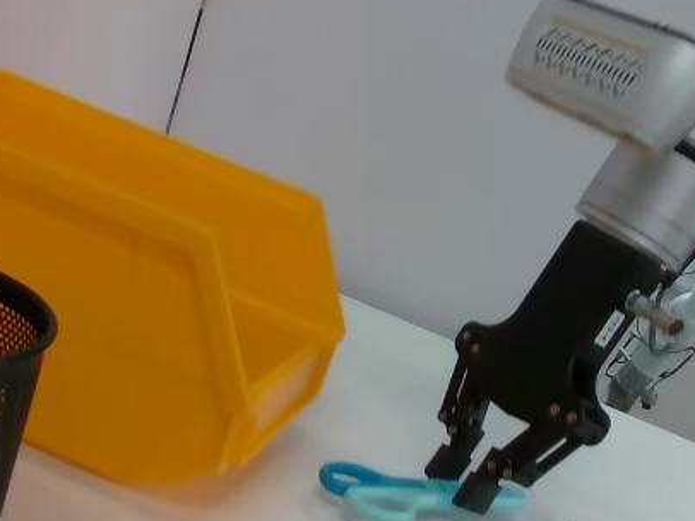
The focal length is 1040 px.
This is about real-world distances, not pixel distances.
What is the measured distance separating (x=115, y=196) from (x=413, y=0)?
0.460m

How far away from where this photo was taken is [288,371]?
0.449m

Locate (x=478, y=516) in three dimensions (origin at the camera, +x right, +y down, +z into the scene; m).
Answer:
(0.065, 0.127, 0.508)

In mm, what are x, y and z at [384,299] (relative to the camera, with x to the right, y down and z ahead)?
(30, 31, 835)

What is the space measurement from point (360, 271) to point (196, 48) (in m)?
0.220

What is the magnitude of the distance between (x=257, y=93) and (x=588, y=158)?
0.264 meters

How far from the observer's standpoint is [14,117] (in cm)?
53.7

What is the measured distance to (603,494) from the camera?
0.589m

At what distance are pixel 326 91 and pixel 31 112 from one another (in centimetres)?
32.7

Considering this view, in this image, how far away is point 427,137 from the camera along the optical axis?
807 millimetres

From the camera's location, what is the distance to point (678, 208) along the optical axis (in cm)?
46.7

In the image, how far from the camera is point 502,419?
0.656 meters

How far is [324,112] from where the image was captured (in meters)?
0.828

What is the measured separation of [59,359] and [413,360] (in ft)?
1.099

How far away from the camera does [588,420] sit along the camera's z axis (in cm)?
47.9

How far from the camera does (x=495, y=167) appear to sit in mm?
796

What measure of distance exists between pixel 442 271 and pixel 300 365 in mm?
367

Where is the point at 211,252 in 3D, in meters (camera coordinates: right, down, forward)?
(-0.050, -0.003, 0.383)

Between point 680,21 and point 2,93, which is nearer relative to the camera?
point 2,93

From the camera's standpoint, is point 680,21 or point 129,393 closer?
point 129,393

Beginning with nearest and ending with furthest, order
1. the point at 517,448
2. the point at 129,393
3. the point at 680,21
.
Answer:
the point at 129,393, the point at 517,448, the point at 680,21

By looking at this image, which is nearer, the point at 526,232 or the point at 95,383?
the point at 95,383

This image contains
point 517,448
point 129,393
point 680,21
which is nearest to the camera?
point 129,393
